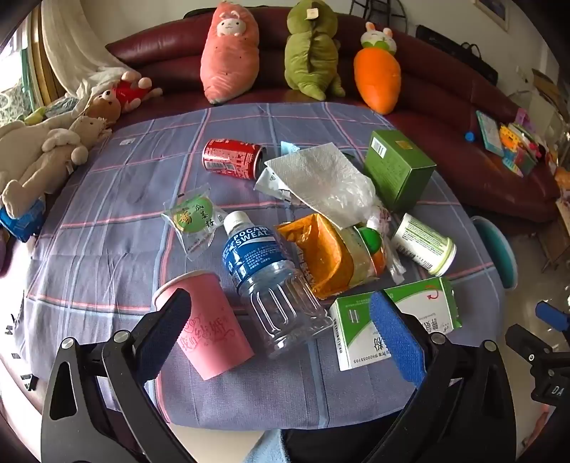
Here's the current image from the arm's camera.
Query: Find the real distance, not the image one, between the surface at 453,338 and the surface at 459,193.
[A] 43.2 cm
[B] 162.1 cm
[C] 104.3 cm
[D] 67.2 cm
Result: [D]
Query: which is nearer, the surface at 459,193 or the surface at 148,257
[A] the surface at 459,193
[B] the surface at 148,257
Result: [B]
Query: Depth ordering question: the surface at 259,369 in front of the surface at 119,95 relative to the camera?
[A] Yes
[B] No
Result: [A]
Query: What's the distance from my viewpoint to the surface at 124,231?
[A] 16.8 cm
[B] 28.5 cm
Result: [B]
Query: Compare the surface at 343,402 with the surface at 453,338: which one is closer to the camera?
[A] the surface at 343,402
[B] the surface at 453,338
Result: [A]
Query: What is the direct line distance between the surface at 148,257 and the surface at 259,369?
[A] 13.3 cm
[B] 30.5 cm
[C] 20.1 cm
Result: [C]
